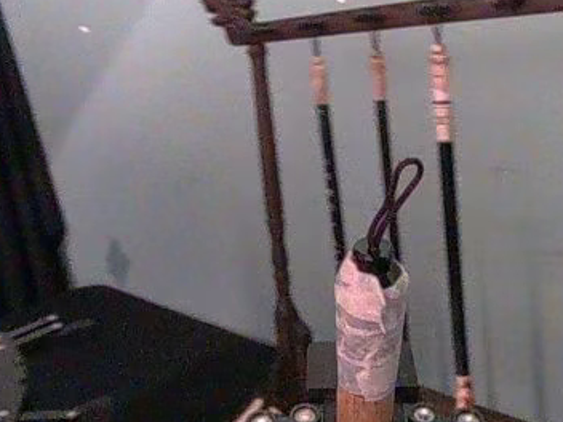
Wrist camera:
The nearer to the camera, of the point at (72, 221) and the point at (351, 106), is the point at (351, 106).
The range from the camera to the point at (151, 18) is 70.3cm.
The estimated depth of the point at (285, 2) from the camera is 55.2cm.
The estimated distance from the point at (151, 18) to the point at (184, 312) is 37.6cm.
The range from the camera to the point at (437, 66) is 31.1cm.
